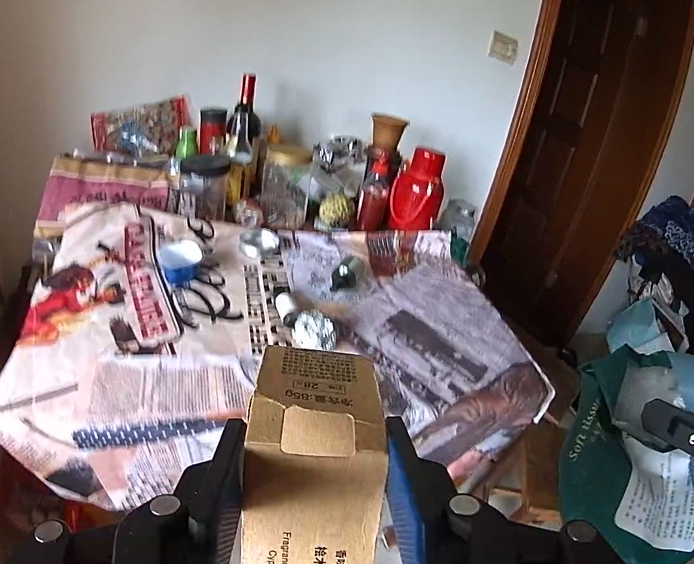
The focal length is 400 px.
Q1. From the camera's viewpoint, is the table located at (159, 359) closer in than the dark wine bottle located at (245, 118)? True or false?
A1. True

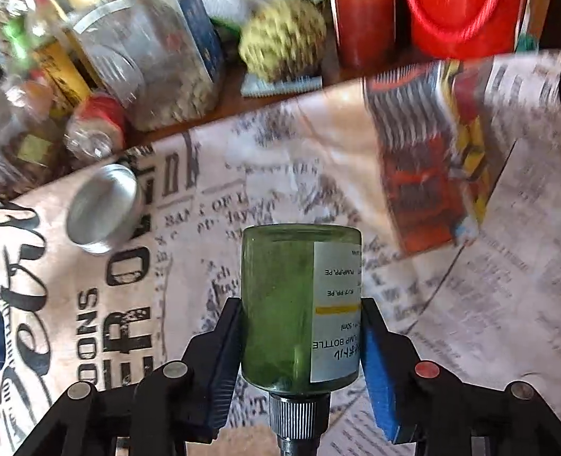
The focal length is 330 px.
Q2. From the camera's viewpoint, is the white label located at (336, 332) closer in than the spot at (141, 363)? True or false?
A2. True

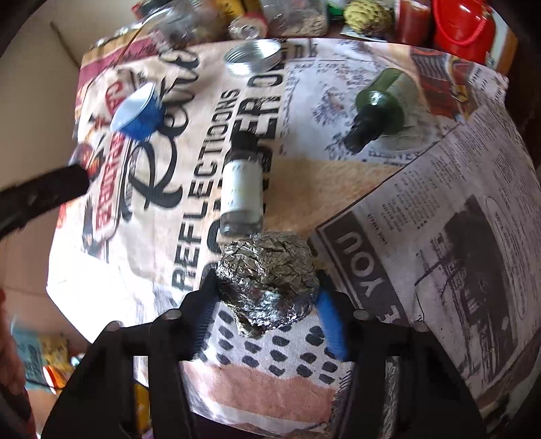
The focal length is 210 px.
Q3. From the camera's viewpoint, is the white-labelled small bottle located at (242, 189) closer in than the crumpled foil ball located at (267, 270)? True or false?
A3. False

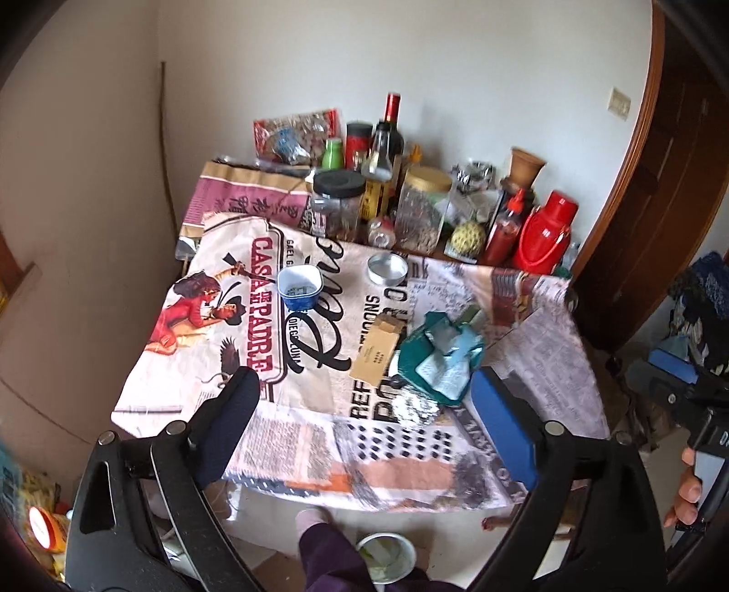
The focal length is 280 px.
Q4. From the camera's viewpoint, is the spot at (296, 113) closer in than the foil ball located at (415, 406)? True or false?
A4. False

